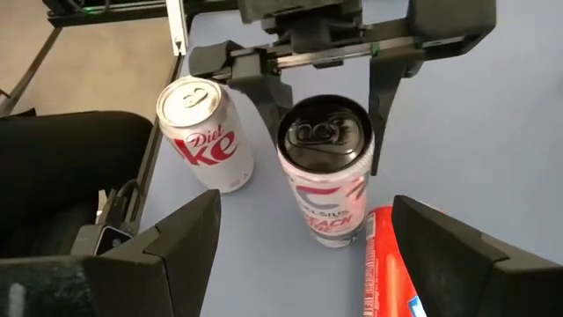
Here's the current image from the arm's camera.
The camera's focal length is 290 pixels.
Q: Report the horizontal and vertical correction that brings the gripper in line with the red can at pixel <392, 263>.
A: The sideways and vertical offset from the gripper's axis to the red can at pixel <392, 263> is 73 mm to the right and 95 mm down.
Q: what is distance of the red can at pixel <392, 263> to the camera
A: From where the picture was taken, the red can at pixel <392, 263> is about 218 mm away.
Q: What about the tall can at pixel <325, 167>, within 25 mm of the jaw tips?
A: No.
